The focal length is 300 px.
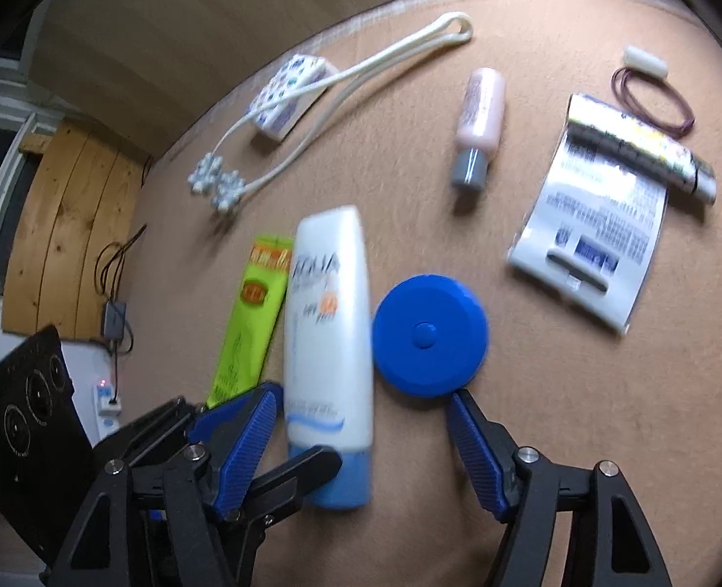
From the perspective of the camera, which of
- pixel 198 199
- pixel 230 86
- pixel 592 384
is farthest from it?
pixel 230 86

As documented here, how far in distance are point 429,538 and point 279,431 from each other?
10.9 cm

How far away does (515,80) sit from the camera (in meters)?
0.121

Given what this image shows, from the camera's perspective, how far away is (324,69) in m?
0.183

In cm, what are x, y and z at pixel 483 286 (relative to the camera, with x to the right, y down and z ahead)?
(5.2, -0.3, 11.9)

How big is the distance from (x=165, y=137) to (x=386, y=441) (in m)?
0.582

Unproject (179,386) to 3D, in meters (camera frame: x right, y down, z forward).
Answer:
(-0.182, 0.089, 0.248)

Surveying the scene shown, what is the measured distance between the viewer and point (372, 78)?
177 mm

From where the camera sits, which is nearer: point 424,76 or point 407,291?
point 407,291

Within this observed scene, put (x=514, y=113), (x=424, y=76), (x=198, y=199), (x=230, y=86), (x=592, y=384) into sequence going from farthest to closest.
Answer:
1. (x=230, y=86)
2. (x=198, y=199)
3. (x=424, y=76)
4. (x=514, y=113)
5. (x=592, y=384)

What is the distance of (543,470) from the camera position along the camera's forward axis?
0.190ft

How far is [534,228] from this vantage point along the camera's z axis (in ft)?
0.343

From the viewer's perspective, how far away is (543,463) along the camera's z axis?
0.060m

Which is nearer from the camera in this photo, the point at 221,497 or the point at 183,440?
the point at 221,497

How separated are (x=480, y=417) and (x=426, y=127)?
147 millimetres

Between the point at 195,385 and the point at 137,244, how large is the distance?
0.347 metres

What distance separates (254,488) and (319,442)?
0.117ft

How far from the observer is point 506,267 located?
11.5 cm

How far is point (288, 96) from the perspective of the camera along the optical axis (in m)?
0.178

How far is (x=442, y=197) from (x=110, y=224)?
0.635m

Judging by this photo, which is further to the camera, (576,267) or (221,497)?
(576,267)

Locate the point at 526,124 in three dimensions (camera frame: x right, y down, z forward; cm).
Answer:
(8.3, -8.7, 11.6)

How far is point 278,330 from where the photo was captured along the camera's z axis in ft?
0.587
